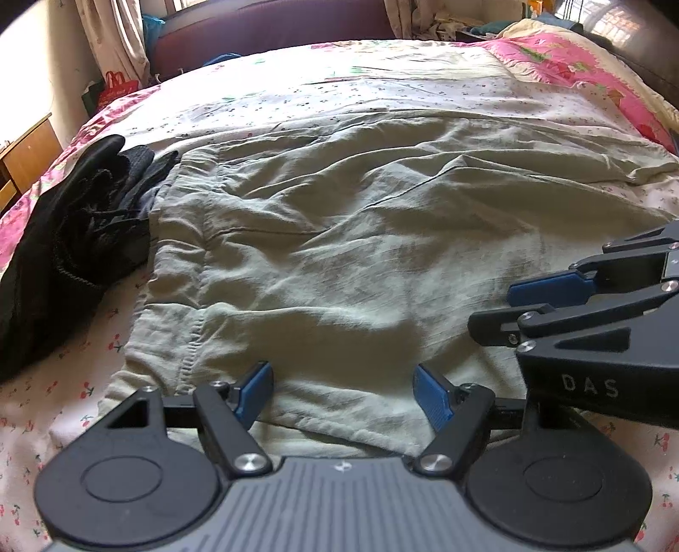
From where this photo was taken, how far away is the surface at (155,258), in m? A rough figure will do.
around 0.20 m
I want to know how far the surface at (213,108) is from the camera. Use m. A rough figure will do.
around 0.46 m
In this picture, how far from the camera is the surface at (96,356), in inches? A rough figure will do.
around 7 in
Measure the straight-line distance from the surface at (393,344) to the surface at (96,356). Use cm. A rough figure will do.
around 20 cm
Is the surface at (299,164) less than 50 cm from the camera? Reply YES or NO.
YES
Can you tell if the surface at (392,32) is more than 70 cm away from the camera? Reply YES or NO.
YES
